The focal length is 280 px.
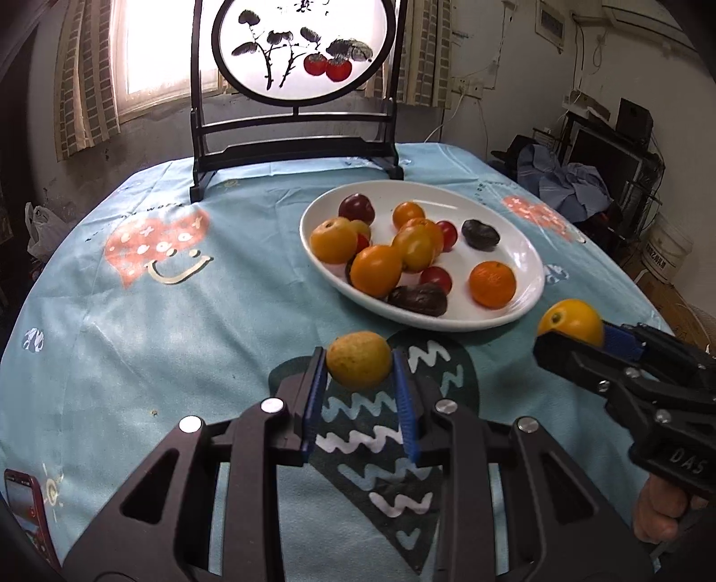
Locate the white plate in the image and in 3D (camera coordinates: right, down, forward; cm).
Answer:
(527, 260), at (18.7, -2.6, 26.2)

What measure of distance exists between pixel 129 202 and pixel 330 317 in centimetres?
44.4

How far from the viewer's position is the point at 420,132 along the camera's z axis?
1036 millimetres

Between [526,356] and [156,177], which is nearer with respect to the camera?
[526,356]

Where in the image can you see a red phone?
(24, 505)

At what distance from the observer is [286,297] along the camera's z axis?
22.6cm

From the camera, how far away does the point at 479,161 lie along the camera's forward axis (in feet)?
1.86

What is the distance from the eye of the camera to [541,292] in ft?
0.67

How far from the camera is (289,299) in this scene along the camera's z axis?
8.84 inches

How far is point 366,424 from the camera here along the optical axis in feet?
0.50

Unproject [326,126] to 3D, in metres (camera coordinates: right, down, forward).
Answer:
(-0.126, -0.620, 0.952)

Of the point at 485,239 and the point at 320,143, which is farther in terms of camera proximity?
the point at 320,143

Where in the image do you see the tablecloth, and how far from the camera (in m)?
(134, 335), 0.173 m

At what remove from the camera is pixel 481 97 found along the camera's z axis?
99.5 cm

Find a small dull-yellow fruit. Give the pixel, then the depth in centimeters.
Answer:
(360, 359), 10.8 centimeters

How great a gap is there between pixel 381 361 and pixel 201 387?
0.13 meters

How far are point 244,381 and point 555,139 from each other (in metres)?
1.61

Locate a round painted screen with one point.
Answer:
(298, 49)

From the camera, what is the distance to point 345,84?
365mm

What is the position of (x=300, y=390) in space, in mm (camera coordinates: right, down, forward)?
(-20, 37, 89)

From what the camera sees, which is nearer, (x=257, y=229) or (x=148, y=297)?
(x=148, y=297)

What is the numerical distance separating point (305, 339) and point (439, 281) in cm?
11.4
